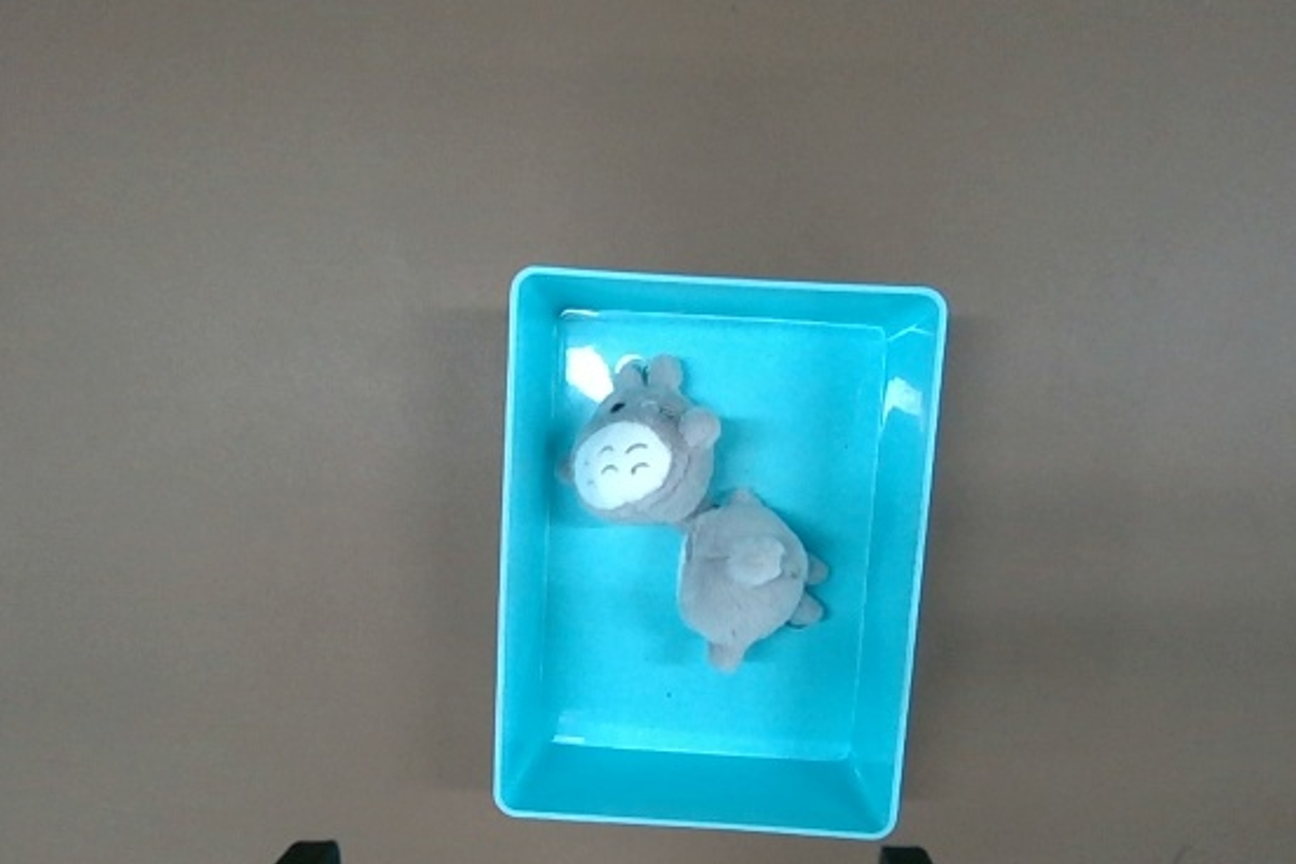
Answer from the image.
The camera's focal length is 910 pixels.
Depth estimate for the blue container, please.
approximately 64.5 centimetres
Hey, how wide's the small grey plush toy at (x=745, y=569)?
approximately 8.5 centimetres
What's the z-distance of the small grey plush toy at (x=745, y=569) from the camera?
approximately 52.5 centimetres
